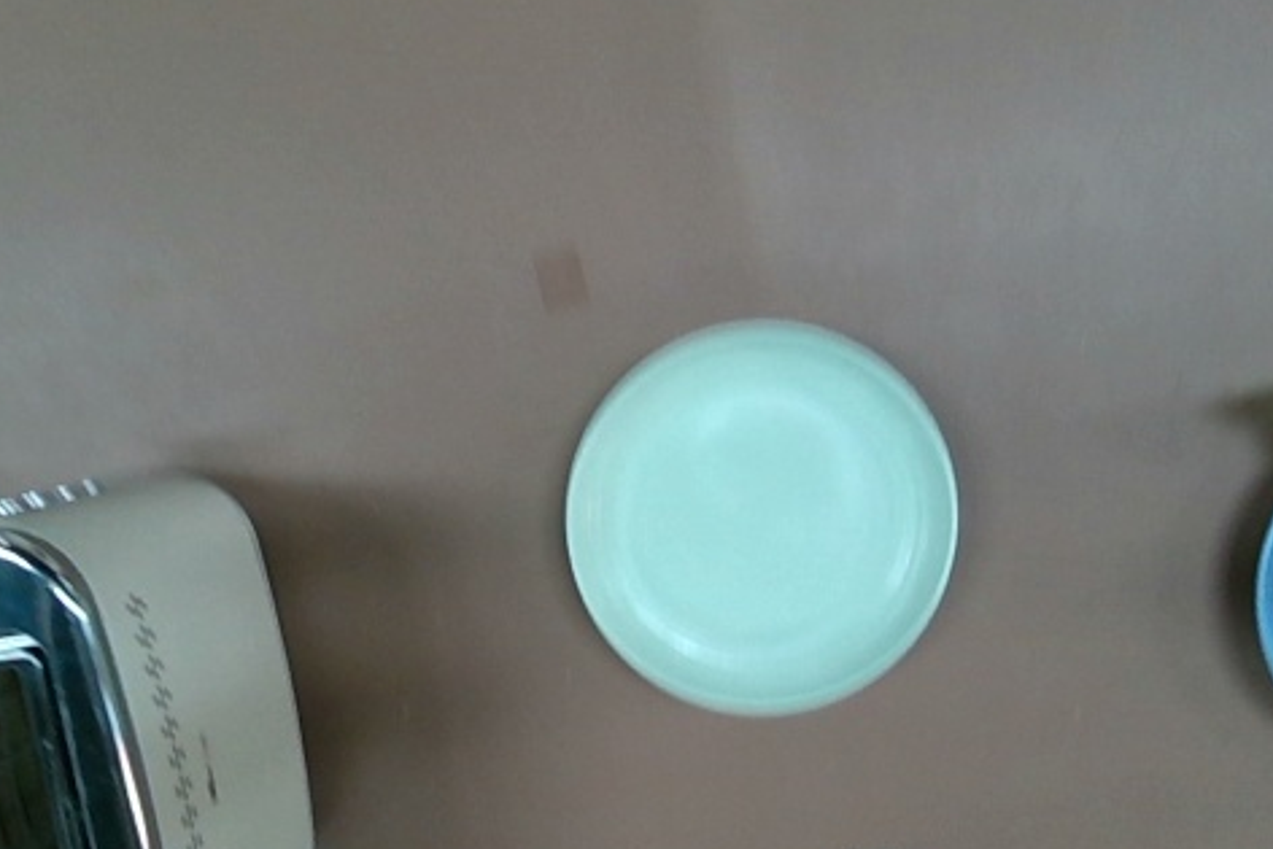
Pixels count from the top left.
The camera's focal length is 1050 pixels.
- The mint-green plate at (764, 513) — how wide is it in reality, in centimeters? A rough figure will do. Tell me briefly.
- The mint-green plate at (764, 513) is approximately 20 centimeters in width.
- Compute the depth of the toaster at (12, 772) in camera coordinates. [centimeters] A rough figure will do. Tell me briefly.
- From where the picture was taken, the toaster at (12, 772) is about 42 centimeters away.
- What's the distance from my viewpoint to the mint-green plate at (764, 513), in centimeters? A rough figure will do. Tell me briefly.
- The mint-green plate at (764, 513) lies at roughly 55 centimeters from the camera.
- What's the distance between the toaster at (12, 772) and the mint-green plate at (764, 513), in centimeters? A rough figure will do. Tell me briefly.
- From the toaster at (12, 772) to the mint-green plate at (764, 513) it is 36 centimeters.
